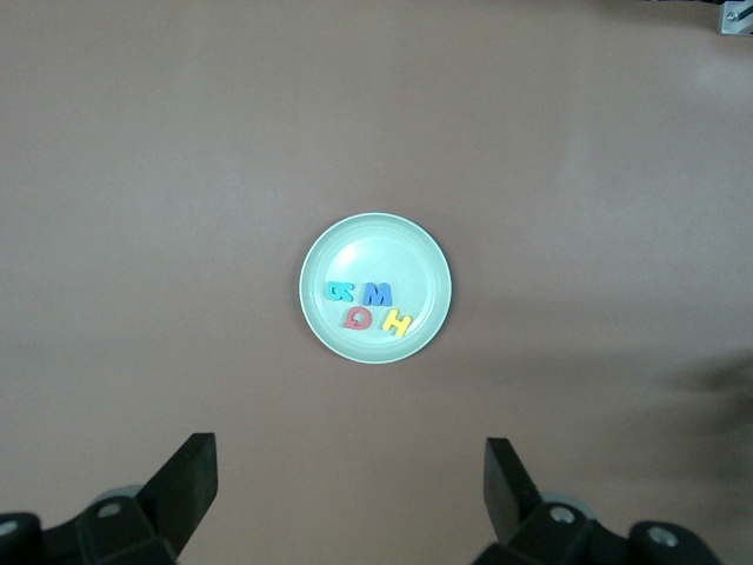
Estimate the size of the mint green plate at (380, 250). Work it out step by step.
True size ≈ 20.0 cm
Edges: (322, 341), (429, 235)
Apparent size = √((429 − 322)² + (341 − 235)²) = 151 px
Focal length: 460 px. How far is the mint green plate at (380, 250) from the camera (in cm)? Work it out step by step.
Distance = focal length × true size / apparent size = 460 × 20.0 / 151 = 60.9 cm
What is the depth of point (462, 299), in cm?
62.8
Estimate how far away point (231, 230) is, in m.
0.62
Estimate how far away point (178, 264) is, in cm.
62.3
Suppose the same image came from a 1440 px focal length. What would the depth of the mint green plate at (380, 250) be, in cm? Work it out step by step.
Distance = focal length × true size / apparent size = 1440 × 20.0 / 151 = 190.7 cm
